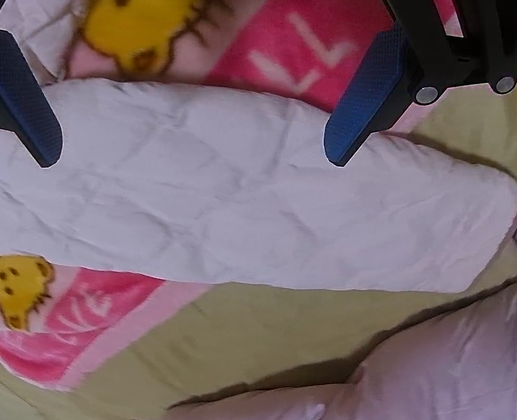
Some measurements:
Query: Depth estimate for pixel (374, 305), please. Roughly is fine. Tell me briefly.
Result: 0.34m from the camera.
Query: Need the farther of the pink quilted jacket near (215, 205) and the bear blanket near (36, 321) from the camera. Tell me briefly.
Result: The bear blanket sits farther back.
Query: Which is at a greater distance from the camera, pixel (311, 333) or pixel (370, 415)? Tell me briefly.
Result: pixel (311, 333)
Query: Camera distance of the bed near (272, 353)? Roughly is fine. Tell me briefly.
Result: It's 0.39m away.
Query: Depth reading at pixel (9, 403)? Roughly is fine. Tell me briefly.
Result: 0.63m.
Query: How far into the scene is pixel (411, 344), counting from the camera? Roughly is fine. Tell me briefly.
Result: Somewhere near 0.31m.
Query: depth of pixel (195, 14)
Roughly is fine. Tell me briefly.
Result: I'd say 0.18m.
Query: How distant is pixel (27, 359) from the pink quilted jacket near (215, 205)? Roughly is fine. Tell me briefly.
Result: 0.49m
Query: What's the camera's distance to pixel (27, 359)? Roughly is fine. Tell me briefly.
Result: Maybe 0.41m.
